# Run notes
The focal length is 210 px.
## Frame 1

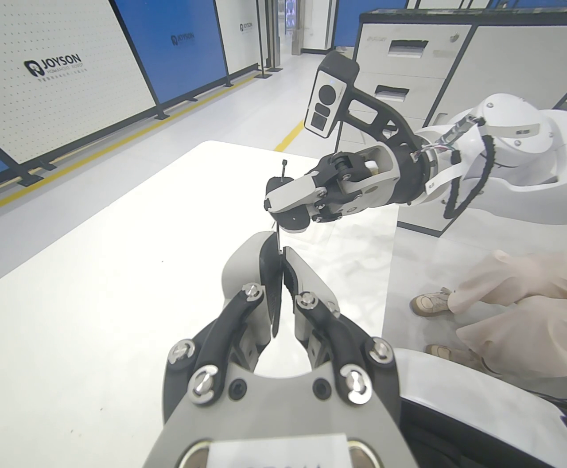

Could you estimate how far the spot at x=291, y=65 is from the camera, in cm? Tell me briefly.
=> It's 298.1 centimetres away.
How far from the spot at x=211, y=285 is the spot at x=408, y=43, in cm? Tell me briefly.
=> I get 99.9 centimetres.
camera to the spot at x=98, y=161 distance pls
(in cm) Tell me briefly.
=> I'd say 157.4 centimetres.
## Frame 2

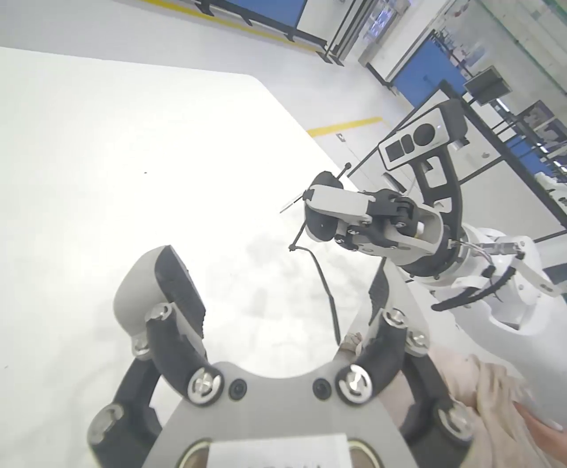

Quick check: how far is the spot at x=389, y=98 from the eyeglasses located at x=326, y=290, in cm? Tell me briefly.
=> Roughly 409.9 centimetres.
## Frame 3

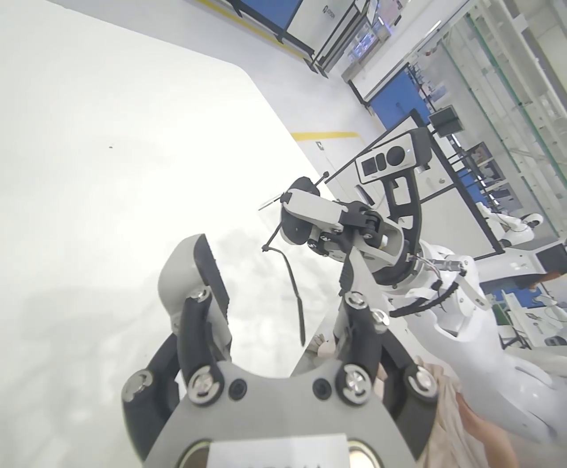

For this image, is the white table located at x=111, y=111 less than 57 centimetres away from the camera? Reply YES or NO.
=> YES
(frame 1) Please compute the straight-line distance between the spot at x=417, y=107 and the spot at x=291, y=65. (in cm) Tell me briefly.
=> Just about 314.9 centimetres.
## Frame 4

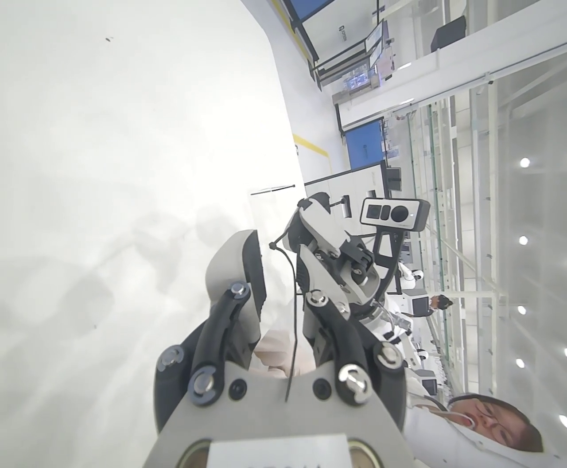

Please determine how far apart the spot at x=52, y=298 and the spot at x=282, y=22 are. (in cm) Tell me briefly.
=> It's about 293.5 centimetres.
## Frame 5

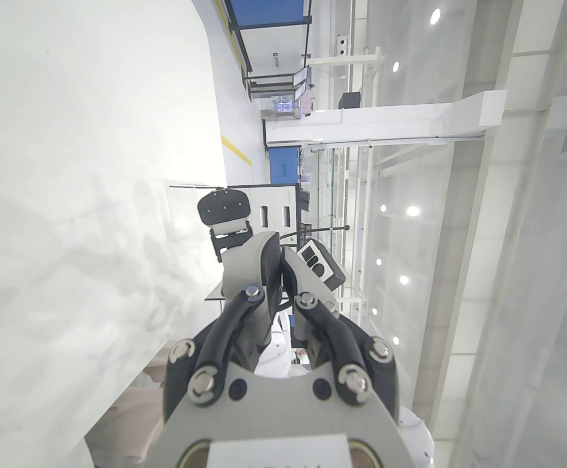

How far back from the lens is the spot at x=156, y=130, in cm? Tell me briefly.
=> Close to 27.6 centimetres.
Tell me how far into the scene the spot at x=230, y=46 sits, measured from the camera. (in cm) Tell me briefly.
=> Its depth is about 217.6 centimetres.
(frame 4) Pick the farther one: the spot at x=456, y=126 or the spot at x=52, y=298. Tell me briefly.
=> Probably the spot at x=456, y=126.
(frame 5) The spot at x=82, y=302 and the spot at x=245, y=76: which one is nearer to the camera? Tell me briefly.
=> The spot at x=82, y=302 is nearer.
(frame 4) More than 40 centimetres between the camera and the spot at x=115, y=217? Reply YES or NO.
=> NO
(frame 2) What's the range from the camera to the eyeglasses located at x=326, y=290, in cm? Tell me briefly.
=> It's about 31.9 centimetres away.
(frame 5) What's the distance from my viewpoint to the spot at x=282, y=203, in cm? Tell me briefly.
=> Around 109.9 centimetres.
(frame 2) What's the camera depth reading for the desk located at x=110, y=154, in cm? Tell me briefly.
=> It's about 25.4 centimetres away.
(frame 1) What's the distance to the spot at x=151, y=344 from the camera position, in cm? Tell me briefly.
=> Somewhere near 26.1 centimetres.
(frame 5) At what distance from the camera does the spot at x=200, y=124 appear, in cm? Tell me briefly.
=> Its depth is about 40.4 centimetres.
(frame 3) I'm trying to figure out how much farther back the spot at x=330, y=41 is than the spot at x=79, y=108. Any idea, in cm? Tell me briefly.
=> Estimated 239.0 centimetres.
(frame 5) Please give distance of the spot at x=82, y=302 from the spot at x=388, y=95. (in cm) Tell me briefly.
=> Roughly 507.4 centimetres.
